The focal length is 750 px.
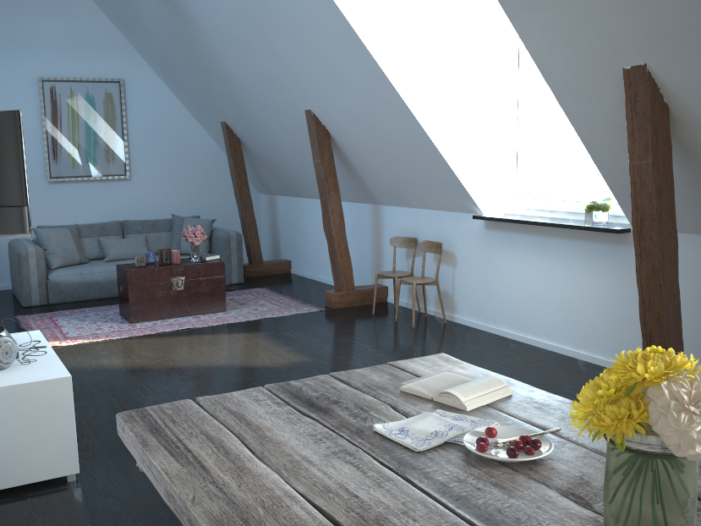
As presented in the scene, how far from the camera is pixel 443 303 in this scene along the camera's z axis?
262 inches

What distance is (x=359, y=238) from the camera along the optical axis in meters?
7.83

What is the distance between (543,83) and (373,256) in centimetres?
402

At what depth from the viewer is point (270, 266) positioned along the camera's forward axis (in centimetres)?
920

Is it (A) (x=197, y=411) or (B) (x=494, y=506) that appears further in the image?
(A) (x=197, y=411)

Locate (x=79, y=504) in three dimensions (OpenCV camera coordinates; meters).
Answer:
(-1.18, 1.05, 3.19)

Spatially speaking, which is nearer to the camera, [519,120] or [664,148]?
[664,148]

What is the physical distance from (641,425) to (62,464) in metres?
2.89

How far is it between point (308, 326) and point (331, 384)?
4.20 meters

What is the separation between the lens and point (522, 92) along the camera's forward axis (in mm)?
10202

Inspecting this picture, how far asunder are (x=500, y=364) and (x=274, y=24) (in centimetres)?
321

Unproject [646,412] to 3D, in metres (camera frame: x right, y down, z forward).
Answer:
(0.46, 0.23, 1.19)

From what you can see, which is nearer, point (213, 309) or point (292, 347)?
point (292, 347)

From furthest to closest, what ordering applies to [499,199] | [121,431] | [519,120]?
[519,120] → [499,199] → [121,431]

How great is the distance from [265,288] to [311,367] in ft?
10.3

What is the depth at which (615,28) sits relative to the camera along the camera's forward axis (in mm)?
3700

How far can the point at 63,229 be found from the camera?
26.3 ft

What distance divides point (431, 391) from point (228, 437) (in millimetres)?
613

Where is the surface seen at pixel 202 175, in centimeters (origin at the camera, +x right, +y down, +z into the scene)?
(-190, -112, 958)

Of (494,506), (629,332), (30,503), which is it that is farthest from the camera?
(629,332)

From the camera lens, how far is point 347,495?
5.04 ft

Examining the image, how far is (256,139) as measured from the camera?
8454mm

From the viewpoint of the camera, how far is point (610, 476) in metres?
1.28
